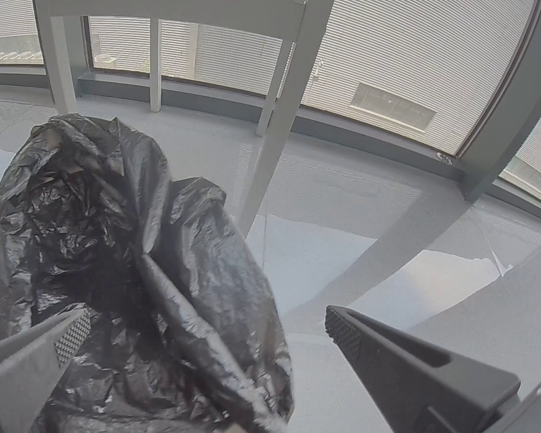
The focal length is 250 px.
For point (x=87, y=96) and point (x=417, y=294), how much farther from the camera is the first?
A) 8.4 cm
B) 4.6 cm
C) 15.6 cm
-> A) 8.4 cm
What distance is point (x=265, y=12) from the camera at?
A) 64.7 cm
B) 29.7 cm
C) 43.9 cm
D) 20.1 cm
-> D) 20.1 cm
is point (x=208, y=59) behind point (x=379, y=284) depth-wise
A) No
B) Yes
-> B) Yes
What depth would a depth sensor at the camera report for point (x=248, y=77)?
A) 70.6 cm
B) 42.5 cm
-> A) 70.6 cm
Roughly how far is point (x=245, y=304) from point (x=208, y=59) in the actual scene?
A) 74.9 cm
B) 115.9 cm
-> A) 74.9 cm
Is point (x=245, y=304) less than 34 cm from the camera?
A) Yes
B) No
-> A) Yes
Estimate, in the real 3D scene, the distance from point (x=379, y=284) to point (x=417, y=294).
A) 10.6 cm
B) 5.7 cm
-> A) 10.6 cm
how far between point (x=265, y=12) and point (x=248, y=77)
A) 55.8 cm
B) 120.7 cm
C) 25.8 cm
-> A) 55.8 cm
